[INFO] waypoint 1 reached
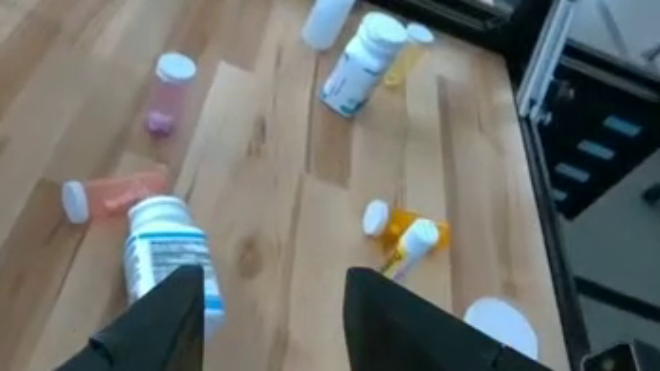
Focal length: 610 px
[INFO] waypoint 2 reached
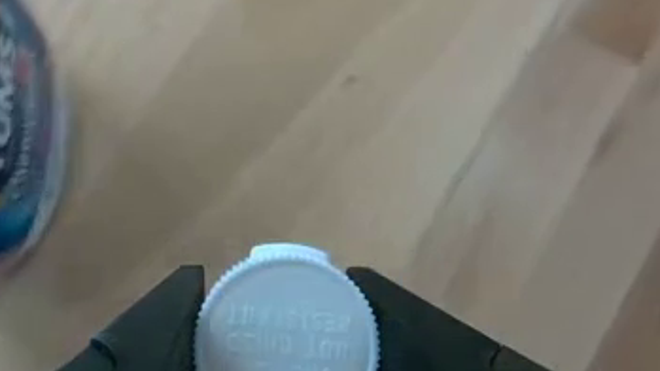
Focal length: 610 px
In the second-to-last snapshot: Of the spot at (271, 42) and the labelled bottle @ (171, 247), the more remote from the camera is the spot at (271, 42).
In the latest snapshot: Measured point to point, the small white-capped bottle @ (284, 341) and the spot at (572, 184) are 263mm apart.
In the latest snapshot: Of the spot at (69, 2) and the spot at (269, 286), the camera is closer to the spot at (269, 286).
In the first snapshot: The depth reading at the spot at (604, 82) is 773mm.
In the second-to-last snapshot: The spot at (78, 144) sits 414mm from the camera.
